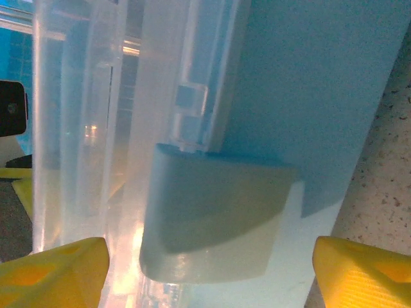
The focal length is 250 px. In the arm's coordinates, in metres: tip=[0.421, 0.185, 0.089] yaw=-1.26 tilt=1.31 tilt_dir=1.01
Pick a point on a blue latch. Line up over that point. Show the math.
Blue latch: at (212, 218)
Going straight down, the gripper lands at: (209, 249)
Offset right in the picture ≈ 0.016 m
Offset up in the picture ≈ 0.010 m
Picture right, in the arm's axes = (cos(yaw), sin(yaw)) = (cos(-1.26), sin(-1.26)) = (0.306, -0.952)
Picture up, in the arm's axes = (-sin(yaw), cos(yaw)) = (0.952, 0.306)
Move = offset right · picture right + offset up · picture up = 0.016 · (0.306, -0.952) + 0.010 · (0.952, 0.306) = (0.014, -0.012) m
New position = tip + move = (0.421, 0.185) + (0.014, -0.012) = (0.435, 0.173) m
Length of the move = √(0.014² + (-0.012)²) = 0.018 m
Lined up before the move (within 0.02 m)? 0.018 < 0.02, so yes
